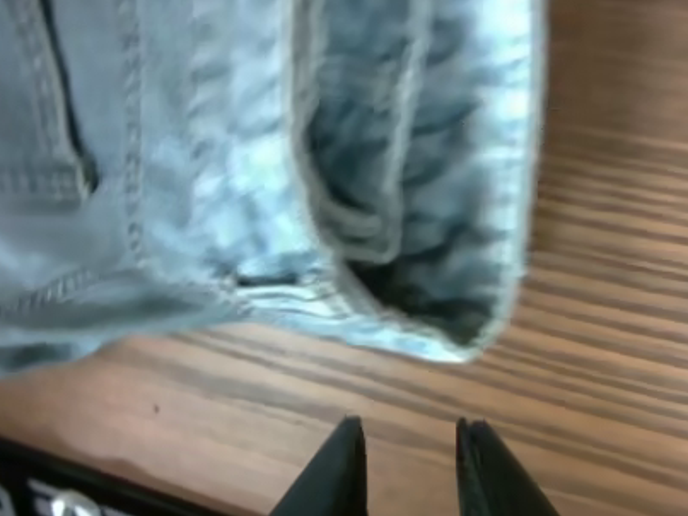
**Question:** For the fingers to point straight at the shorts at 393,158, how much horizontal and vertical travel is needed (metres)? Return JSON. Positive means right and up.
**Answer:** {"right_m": -0.010, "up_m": 0.021}

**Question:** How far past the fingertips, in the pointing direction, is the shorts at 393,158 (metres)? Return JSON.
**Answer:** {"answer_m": 0.101}

